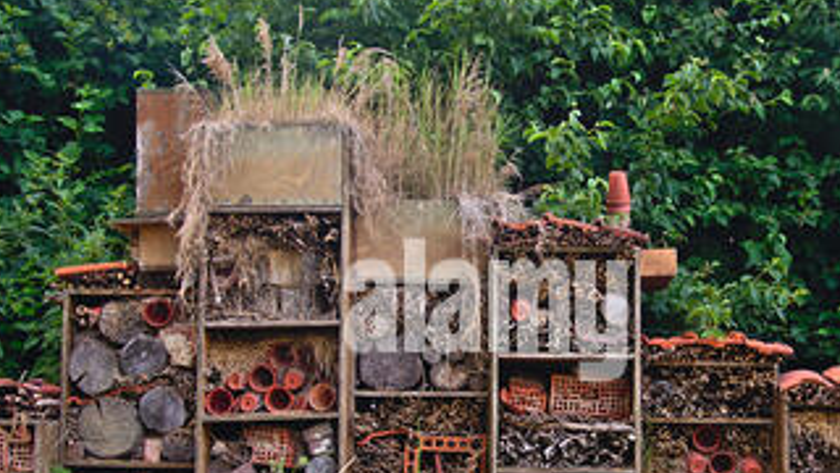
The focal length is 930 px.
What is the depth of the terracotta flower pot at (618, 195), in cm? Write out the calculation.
Edge pixels: (618, 170), (618, 214)
True span ≈ 28.5 cm
Span in the image = 214 - 170 = 44 px
Depth = focal length * true span / span in the image = 930 * 28.5 / 44 = 602.4 cm
